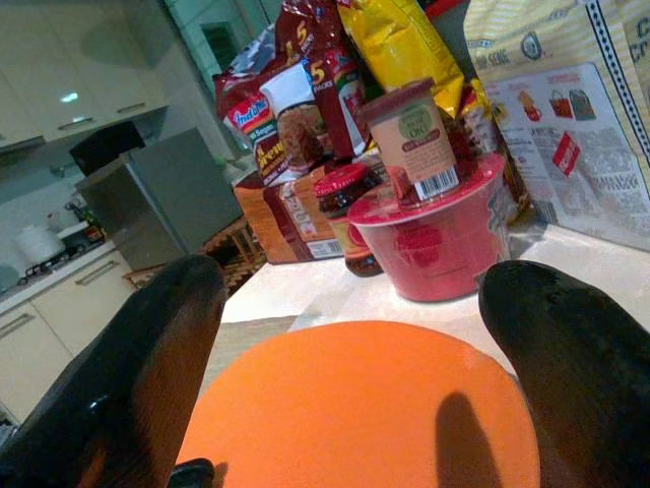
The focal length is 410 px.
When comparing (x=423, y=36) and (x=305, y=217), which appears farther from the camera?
(x=305, y=217)

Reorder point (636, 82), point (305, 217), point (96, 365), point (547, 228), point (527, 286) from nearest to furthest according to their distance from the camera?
point (96, 365) → point (527, 286) → point (636, 82) → point (547, 228) → point (305, 217)

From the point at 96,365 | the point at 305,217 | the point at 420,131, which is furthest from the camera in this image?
the point at 305,217

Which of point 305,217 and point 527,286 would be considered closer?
point 527,286

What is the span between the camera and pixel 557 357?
7.1cm

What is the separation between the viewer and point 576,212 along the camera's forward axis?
0.32 m

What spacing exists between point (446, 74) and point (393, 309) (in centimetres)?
21.8

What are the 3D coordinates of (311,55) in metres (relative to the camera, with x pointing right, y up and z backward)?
(-0.013, 0.183, -0.403)

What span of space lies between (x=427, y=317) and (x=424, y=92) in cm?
17.0

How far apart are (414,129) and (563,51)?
9.4 centimetres

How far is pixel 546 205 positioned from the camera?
1.148 feet

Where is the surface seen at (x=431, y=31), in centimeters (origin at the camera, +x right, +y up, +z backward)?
(9.7, 19.1, -37.0)

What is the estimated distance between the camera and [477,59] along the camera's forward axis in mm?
312

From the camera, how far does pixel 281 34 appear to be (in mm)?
438

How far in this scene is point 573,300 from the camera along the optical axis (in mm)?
73

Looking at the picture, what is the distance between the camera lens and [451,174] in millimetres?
288

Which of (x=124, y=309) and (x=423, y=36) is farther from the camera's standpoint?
(x=423, y=36)

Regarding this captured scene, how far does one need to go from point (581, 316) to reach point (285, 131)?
411mm

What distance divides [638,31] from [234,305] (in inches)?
18.23

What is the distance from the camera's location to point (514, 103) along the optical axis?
0.30 m

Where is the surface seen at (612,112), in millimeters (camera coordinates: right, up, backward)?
(165, 73, -231)

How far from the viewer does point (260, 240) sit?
57.3cm

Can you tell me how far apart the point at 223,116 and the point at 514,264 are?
1.567 feet
